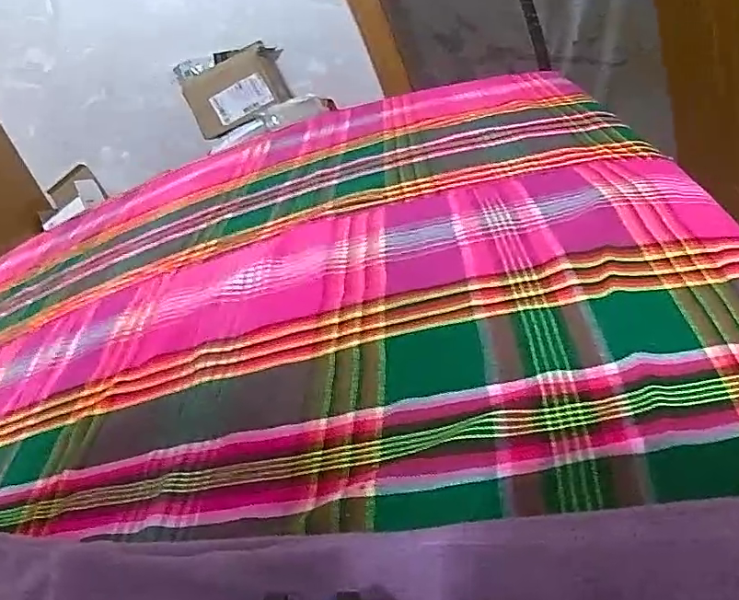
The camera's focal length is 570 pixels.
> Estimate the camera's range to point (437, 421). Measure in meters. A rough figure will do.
I'd say 0.18 meters.
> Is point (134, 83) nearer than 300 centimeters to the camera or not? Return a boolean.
True
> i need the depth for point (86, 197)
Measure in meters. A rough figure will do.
It's 1.35 meters away.
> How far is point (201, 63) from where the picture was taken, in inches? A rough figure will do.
49 inches or so.
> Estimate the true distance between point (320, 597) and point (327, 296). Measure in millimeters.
Best guess: 161 millimeters.
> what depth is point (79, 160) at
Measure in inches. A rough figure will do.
Its depth is about 54 inches.
